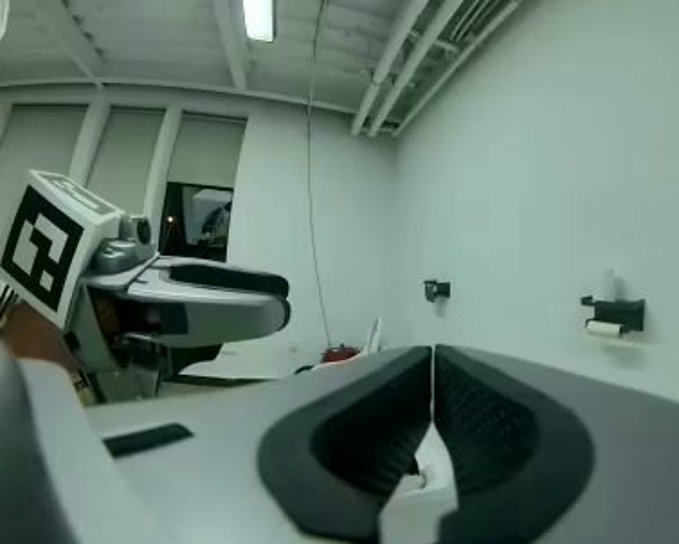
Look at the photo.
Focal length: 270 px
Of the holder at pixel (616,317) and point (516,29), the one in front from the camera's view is the holder at pixel (616,317).
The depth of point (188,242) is 291 cm.
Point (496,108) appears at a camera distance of 102 cm.
